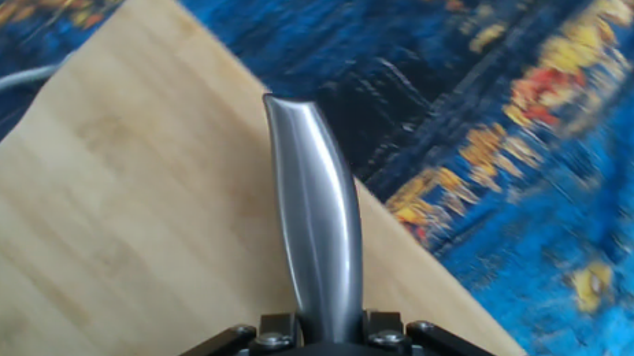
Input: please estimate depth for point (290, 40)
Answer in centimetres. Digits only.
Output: 29.5
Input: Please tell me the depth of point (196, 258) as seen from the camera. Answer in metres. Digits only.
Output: 0.294
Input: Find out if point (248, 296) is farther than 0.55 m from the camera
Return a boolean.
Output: false
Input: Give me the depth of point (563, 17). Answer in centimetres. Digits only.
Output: 28.2
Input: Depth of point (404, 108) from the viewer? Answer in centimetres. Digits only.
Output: 29.3
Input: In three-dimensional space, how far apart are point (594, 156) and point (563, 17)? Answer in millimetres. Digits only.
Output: 67
